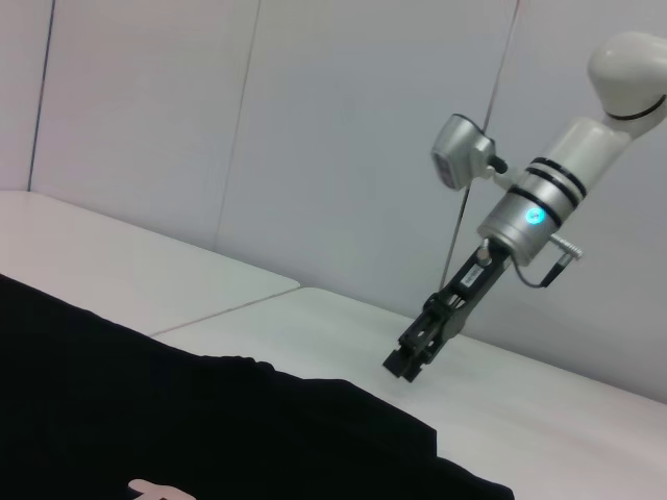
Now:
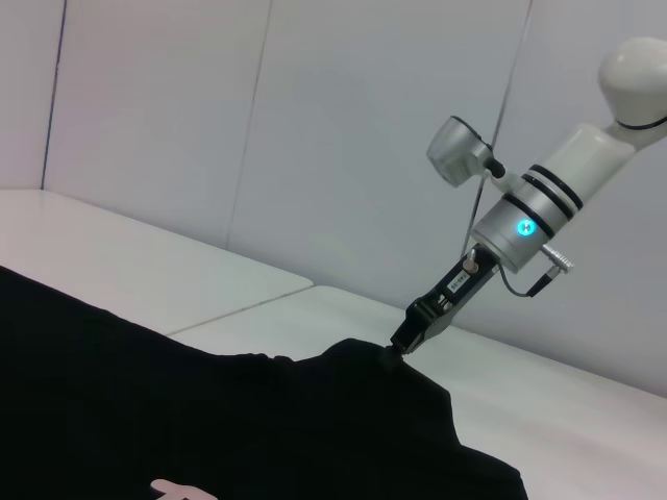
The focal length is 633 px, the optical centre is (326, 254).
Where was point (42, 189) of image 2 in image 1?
[28, 190]
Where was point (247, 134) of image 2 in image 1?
[235, 136]
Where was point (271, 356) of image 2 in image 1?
[256, 361]
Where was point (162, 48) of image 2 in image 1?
[149, 49]
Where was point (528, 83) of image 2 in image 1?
[515, 84]
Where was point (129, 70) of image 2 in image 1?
[117, 71]
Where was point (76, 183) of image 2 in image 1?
[63, 185]
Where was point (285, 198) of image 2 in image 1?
[273, 199]
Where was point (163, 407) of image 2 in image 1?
[144, 408]
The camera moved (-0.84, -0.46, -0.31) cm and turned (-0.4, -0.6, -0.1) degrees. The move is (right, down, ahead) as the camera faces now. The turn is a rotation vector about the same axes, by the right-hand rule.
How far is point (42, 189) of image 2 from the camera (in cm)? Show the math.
In image 1: (28, 190)
Lens distortion: small
Without the rotation = (28, 190) rotated by (0.4, 0.6, 0.1) degrees = (36, 185)
Shift in x = 36 - 42 = -6 px, too small to triangulate
Depth ≈ 113.5 cm
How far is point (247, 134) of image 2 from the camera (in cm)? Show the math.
In image 1: (235, 136)
Lens distortion: small
Without the rotation = (235, 136) rotated by (0.4, 0.6, 0.1) degrees = (242, 131)
Shift in x = 242 - 247 = -5 px, too small to triangulate
Depth ≈ 98.9 cm
